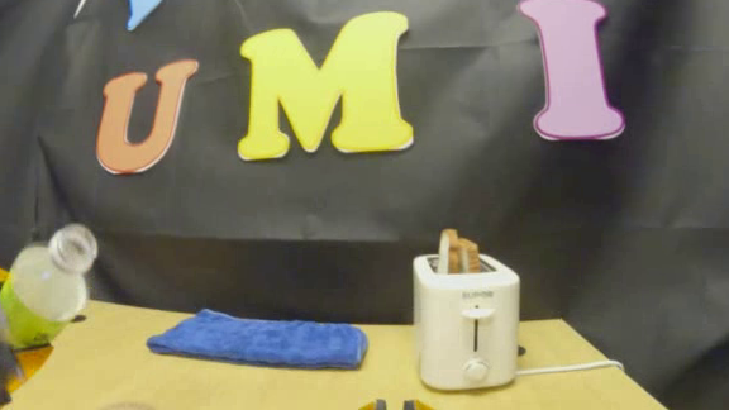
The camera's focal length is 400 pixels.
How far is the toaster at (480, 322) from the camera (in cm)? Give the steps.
True size ~ 12.9 cm
Edge pixels: (414, 322), (518, 322)
Size in pixels = 518 - 414 = 104 px
Distance from the camera = focal length * true size / size in pixels = 400 * 12.9 / 104 = 49.6 cm
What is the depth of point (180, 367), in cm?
50.4
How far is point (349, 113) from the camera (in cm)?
71.6
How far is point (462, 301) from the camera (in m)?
0.46
